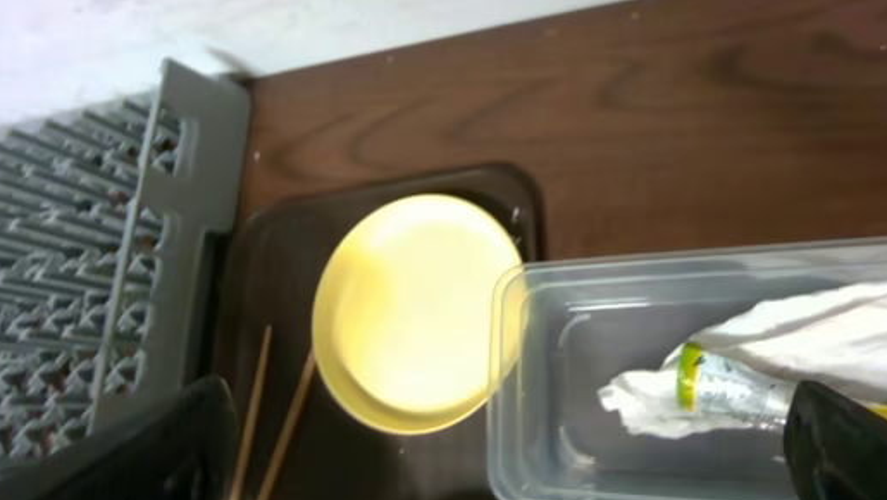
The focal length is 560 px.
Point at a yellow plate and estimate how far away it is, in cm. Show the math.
Location: (402, 304)
Endpoints: (380, 430), (438, 195)
Size in pixels = sqrt((438 - 380)^2 + (430 - 195)^2) = 242 px
True size: about 18.8 cm
Distance = focal length * true size / size in pixels = 560 * 18.8 / 242 = 43.5 cm
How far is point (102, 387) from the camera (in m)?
0.419
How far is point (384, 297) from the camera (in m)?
0.467
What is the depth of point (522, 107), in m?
0.487
